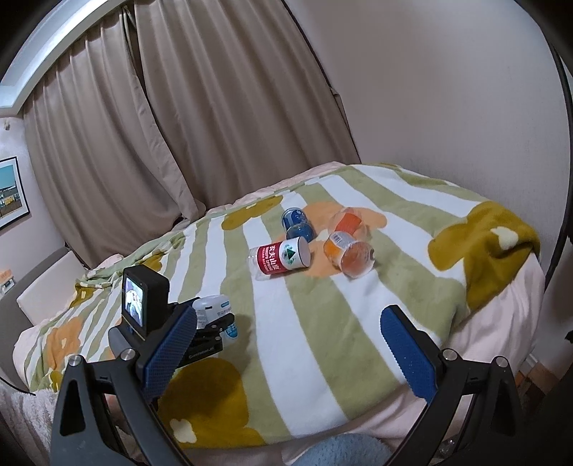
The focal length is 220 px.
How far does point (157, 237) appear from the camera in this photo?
1.13 meters

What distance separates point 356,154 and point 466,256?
3.524ft

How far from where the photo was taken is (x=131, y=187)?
982 millimetres

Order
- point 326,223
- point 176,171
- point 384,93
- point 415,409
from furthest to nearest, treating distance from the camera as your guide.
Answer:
point 176,171 > point 384,93 > point 326,223 > point 415,409

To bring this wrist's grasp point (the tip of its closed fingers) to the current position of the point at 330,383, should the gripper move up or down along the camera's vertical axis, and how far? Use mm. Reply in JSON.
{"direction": "down", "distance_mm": 128}

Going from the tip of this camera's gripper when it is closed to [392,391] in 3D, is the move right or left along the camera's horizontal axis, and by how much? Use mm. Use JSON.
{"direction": "right", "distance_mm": 117}

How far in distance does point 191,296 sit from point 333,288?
14.08 inches

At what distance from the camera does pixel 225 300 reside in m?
0.32

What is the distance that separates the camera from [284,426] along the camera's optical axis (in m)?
0.19

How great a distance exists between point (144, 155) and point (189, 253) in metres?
0.67

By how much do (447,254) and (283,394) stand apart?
303 mm

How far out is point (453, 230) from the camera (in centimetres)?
29.6

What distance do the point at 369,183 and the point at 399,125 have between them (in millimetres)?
381

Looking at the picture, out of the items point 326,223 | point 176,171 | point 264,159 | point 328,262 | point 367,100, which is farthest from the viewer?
point 264,159

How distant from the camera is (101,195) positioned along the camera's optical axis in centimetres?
95.7

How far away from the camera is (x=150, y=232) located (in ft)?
3.62

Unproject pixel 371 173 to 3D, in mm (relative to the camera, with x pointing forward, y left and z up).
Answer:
(606, -255, 209)

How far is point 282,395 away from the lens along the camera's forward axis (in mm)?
219

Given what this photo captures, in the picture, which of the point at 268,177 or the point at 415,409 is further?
the point at 268,177

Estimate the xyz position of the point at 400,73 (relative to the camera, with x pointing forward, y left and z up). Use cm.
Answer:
(51.2, -39.0, 58.3)

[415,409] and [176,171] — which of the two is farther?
[176,171]

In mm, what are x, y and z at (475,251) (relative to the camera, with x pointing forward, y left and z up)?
(214, -254, -12)

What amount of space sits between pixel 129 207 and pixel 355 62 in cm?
139.3

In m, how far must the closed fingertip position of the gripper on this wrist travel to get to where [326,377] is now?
0.16

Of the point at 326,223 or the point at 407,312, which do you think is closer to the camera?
the point at 407,312

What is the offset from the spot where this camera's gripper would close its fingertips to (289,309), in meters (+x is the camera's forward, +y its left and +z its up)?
(0.210, -0.003, -0.070)

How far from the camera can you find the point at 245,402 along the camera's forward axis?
0.728 ft
